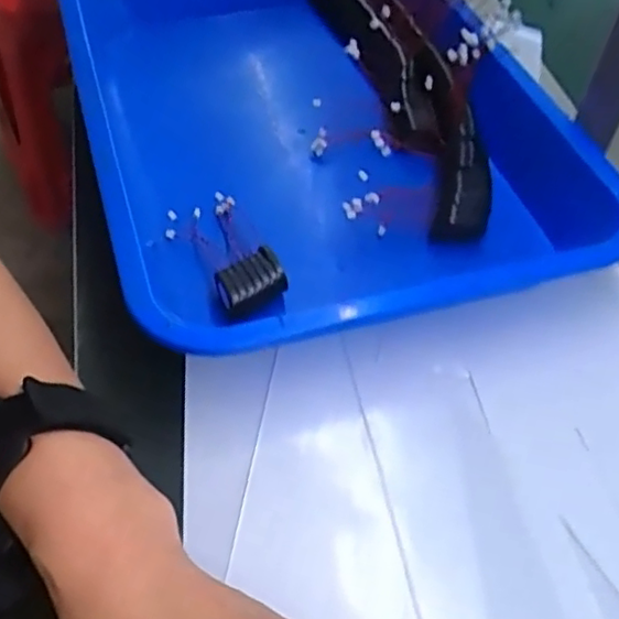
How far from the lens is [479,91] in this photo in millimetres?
457

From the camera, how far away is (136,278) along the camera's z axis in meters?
0.33

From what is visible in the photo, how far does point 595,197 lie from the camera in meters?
0.43

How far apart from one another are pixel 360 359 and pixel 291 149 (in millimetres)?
168

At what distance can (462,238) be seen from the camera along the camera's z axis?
0.40 m

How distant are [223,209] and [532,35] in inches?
12.12

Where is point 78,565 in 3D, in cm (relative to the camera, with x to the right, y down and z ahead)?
(-7.4, 8.2, 21.8)

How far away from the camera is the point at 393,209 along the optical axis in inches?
15.94

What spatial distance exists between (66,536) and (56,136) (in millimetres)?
1169

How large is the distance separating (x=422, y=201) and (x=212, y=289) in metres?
0.13

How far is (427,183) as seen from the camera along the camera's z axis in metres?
0.41

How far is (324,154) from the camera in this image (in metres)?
0.44

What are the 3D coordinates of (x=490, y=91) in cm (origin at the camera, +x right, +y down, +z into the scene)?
(11.1, -13.5, 45.0)

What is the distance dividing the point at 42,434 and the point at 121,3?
38.8cm

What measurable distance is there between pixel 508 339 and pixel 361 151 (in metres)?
0.14

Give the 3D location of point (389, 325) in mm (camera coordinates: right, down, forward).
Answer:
(41, 9, 373)

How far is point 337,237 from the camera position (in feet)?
1.33

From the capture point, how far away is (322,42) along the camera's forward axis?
543 millimetres
